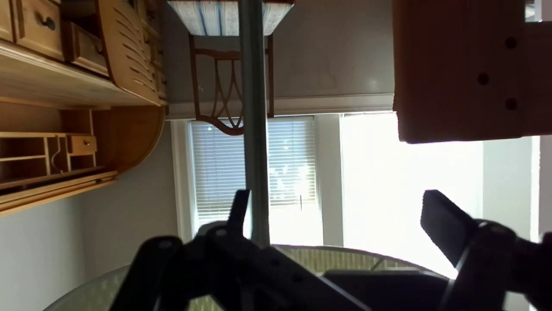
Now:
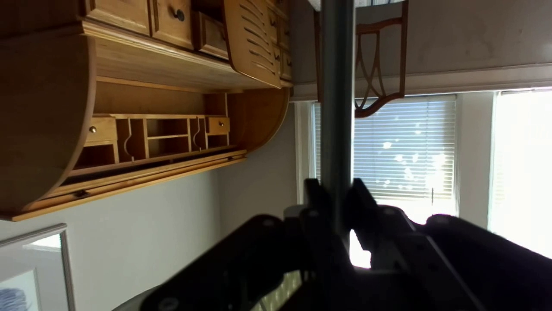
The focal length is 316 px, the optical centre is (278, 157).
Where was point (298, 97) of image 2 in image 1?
[174, 116]
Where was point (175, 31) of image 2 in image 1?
[44, 40]
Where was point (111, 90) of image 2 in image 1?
out of view
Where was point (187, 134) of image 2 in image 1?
[44, 155]
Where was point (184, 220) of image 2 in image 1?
[37, 258]
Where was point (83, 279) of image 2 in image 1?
out of view
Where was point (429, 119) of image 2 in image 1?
[294, 136]
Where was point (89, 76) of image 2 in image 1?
out of view
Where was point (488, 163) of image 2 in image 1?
[339, 170]
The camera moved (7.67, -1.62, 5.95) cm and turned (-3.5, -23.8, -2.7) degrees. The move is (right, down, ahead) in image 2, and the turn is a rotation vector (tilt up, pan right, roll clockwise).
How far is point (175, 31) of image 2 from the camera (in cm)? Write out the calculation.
Match in image 1: (44, 40)
Lens distortion: small
Corrected for the turn = (44, 40) rotated by (3.5, 23.8, 2.7) degrees = (209, 34)
Shift in x = 209 - 175 = 34 px
Pixels from centre = 209 - 278 = -69 px
Depth = (focal length × move right - pixels from centre × move ahead) / shift = (316 × 7.67 - (-69) × 5.95) / 34 = (2423.72 - (-410.55)) / 34 = 2834.27 / 34 = 83.4 cm
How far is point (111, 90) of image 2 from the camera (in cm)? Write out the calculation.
Match in image 1: out of view, so can't triangulate
Depth ≈ 117.1 cm
